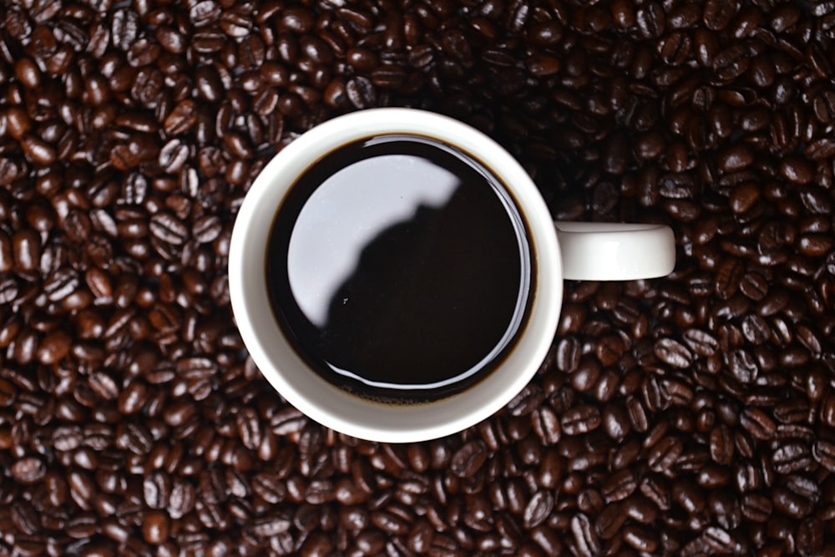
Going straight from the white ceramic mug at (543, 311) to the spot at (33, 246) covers 17 centimeters.
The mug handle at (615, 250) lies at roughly 30 centimeters from the camera.
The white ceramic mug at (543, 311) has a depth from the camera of 31 centimeters.
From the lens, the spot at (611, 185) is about 38 centimeters away.
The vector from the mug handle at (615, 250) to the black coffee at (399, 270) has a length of 6 centimeters.
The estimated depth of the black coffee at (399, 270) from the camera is 33 centimeters.
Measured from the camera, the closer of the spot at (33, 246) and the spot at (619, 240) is the spot at (619, 240).
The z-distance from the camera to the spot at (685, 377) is 38 centimeters.
